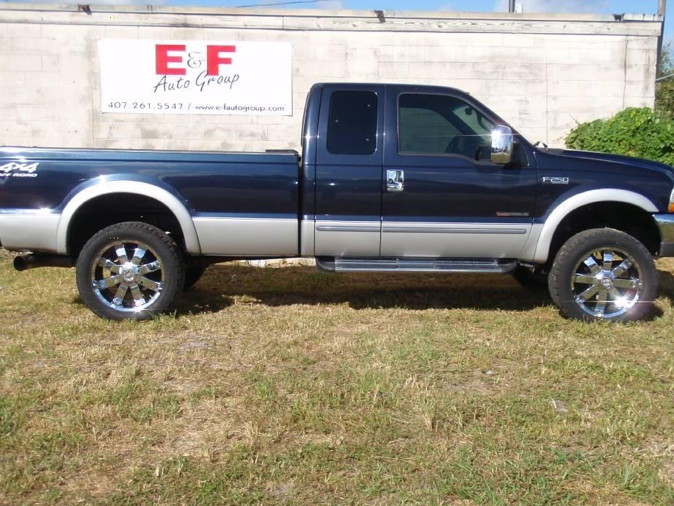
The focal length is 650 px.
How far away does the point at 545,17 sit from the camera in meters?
9.30

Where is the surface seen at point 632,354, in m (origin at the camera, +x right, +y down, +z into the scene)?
(2.21, 0.76, 4.87)

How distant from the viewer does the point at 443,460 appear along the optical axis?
128 inches

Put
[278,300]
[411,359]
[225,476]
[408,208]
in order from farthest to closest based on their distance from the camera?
[278,300]
[408,208]
[411,359]
[225,476]

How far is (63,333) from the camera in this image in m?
5.24

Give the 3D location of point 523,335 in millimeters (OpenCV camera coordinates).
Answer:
(1522, 672, 5326)

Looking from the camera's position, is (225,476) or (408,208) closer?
(225,476)

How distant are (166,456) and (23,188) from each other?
10.2 feet

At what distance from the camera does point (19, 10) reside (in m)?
8.99

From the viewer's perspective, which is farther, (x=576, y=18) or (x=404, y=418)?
(x=576, y=18)

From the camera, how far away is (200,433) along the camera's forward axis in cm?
357

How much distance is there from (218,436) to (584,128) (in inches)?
295

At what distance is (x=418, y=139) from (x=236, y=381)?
8.80 ft

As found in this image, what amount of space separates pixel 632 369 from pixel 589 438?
1199mm

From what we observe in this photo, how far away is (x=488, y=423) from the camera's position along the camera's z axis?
368cm

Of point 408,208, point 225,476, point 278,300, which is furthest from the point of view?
point 278,300

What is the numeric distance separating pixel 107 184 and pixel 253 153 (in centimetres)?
124

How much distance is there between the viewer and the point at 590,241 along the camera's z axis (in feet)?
18.3

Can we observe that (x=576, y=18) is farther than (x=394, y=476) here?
Yes

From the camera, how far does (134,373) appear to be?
14.3ft

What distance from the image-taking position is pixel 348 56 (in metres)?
9.18

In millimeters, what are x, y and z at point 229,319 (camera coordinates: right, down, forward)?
(-947, 589, 5749)

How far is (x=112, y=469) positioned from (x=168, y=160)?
2.98 m
